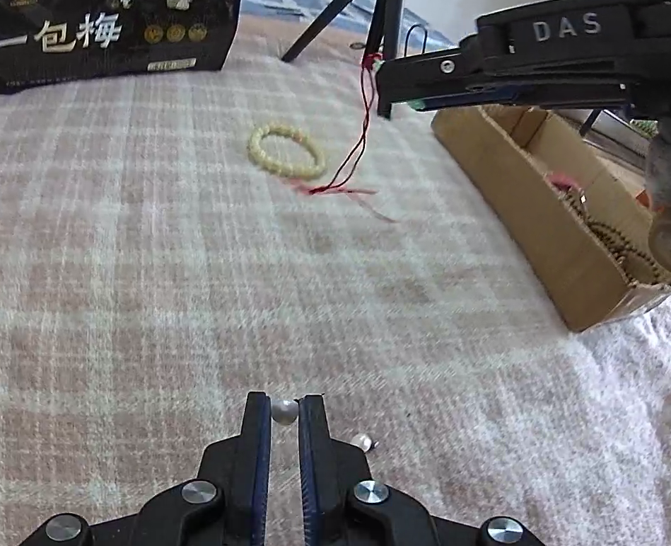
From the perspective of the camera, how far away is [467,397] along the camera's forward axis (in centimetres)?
22.1

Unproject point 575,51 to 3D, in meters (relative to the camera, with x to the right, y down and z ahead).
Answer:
(0.063, -0.057, 0.090)

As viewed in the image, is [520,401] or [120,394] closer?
[120,394]

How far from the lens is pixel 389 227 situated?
290 mm

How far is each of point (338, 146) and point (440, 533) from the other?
0.31 metres

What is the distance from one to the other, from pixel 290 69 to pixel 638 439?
46.0 centimetres

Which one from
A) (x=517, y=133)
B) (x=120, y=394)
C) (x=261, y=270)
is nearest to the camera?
(x=120, y=394)

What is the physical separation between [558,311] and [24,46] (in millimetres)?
467

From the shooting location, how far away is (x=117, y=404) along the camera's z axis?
0.16 meters

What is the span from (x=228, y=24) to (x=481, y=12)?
185.5 centimetres

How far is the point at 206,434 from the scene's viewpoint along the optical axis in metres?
0.16

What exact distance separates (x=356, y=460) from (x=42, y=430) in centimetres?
13.1

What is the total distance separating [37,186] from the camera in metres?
0.21

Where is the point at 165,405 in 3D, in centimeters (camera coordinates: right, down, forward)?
(-7.0, 5.5, 16.5)

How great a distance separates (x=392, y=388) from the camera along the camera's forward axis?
208mm

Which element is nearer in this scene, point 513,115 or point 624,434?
point 624,434

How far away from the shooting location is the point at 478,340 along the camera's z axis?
0.25m

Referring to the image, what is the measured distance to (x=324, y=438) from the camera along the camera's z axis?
3.81 inches

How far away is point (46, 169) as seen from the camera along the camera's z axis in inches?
8.77

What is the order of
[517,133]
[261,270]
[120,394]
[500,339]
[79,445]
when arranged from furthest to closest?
[517,133] → [500,339] → [261,270] → [120,394] → [79,445]

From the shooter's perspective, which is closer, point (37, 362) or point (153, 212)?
point (37, 362)

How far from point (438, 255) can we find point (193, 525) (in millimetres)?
248

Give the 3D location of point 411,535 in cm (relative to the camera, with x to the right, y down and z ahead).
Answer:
(1.5, 4.5, 6.6)
